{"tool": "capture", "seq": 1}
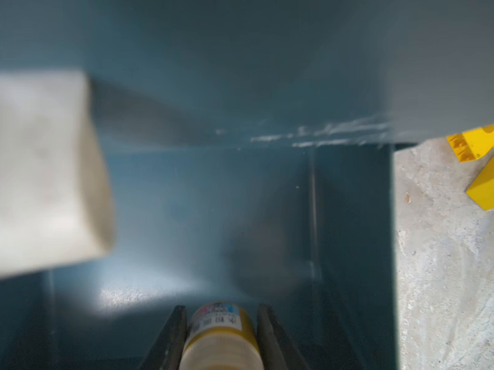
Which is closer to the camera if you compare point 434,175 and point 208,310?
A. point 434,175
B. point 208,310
B. point 208,310
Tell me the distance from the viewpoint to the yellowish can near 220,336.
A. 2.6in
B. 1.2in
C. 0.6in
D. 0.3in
A. 2.6in
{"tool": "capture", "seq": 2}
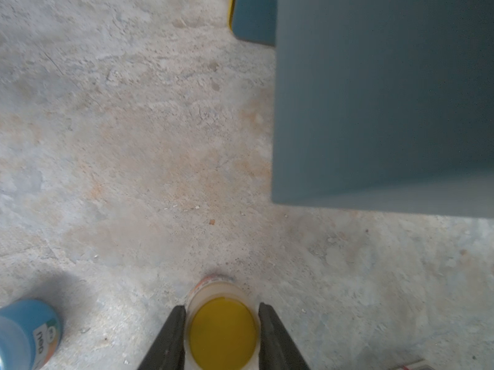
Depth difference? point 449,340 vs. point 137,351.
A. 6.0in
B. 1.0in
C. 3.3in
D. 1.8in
D. 1.8in
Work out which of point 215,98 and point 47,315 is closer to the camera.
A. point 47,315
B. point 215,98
A. point 47,315
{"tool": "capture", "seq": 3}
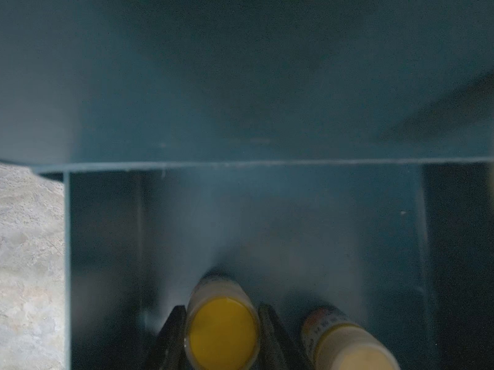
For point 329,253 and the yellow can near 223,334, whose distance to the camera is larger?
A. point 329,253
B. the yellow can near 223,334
A. point 329,253
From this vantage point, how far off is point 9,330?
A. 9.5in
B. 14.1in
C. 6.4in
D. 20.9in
C. 6.4in
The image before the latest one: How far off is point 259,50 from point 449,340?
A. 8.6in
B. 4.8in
A. 8.6in
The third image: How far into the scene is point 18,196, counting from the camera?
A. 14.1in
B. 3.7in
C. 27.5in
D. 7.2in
D. 7.2in
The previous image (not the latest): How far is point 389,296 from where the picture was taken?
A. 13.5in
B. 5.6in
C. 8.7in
B. 5.6in
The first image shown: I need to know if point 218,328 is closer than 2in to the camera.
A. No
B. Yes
A. No
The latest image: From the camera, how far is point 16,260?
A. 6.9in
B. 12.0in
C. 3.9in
A. 6.9in
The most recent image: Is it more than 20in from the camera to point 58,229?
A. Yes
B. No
B. No
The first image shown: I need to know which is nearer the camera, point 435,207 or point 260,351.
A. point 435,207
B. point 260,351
B. point 260,351
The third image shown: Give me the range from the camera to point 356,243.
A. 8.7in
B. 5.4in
B. 5.4in
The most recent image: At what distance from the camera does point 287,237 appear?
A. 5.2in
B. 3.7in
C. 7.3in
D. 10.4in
A. 5.2in
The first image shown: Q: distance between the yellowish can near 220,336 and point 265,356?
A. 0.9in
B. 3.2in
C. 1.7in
A. 0.9in
